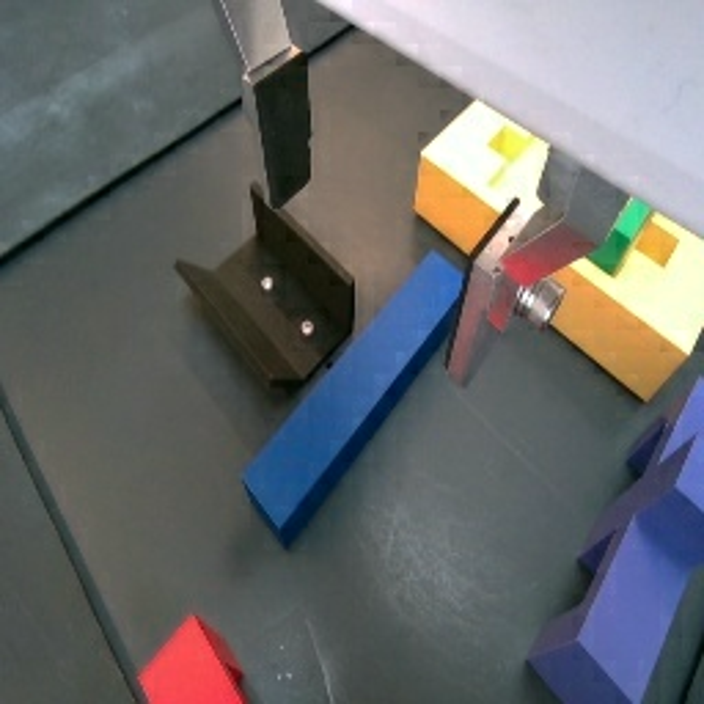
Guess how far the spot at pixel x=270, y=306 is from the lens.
14.2 inches.
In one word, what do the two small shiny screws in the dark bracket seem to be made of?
Metal
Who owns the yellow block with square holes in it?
Can't tell from the photo.
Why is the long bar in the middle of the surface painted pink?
It isn't pink; it's blue.
